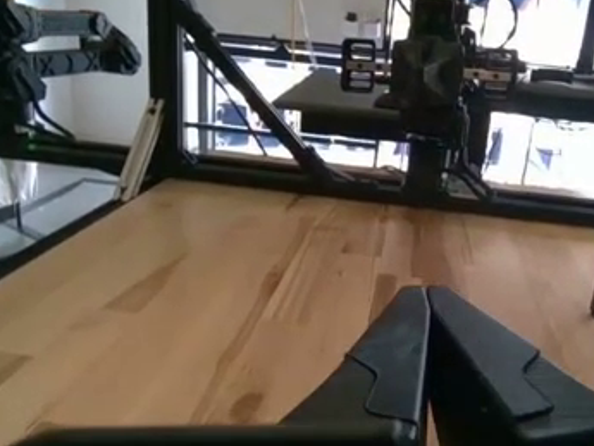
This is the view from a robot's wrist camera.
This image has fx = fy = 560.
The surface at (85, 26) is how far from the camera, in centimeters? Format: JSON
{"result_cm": 91.4}
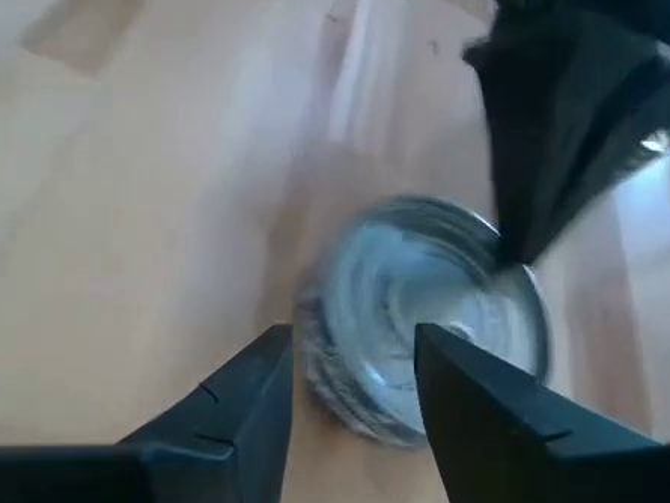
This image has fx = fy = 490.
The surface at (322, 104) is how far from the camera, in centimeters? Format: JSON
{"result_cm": 22.9}
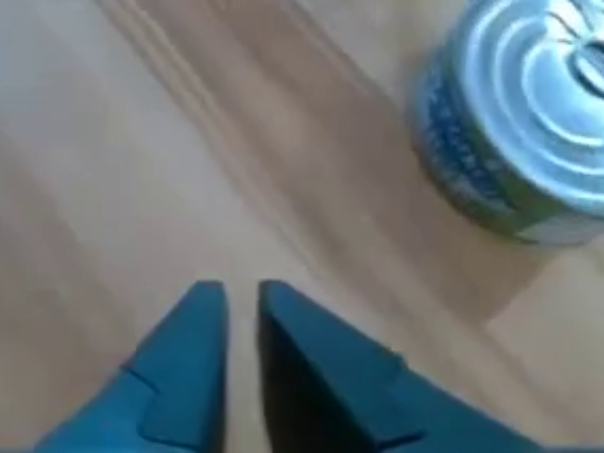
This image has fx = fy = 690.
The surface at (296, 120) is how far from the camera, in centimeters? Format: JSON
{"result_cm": 22.9}
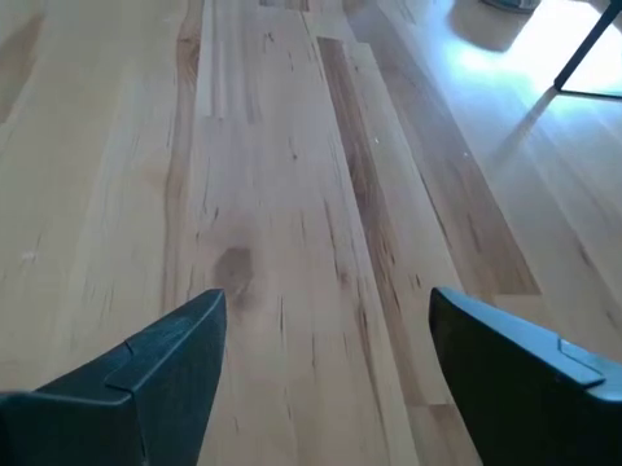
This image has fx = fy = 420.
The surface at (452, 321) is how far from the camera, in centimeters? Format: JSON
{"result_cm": 9.5}
